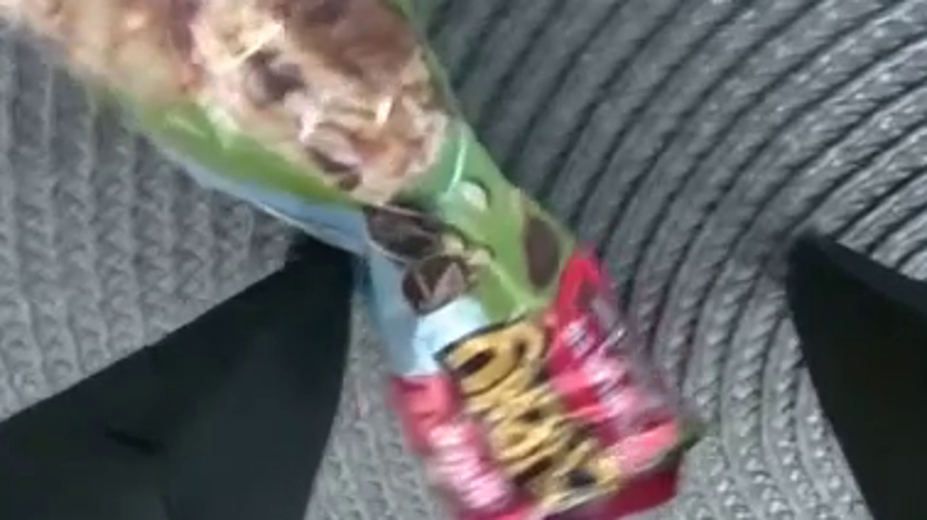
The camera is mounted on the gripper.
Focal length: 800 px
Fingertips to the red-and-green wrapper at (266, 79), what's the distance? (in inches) It's 2.2 inches.
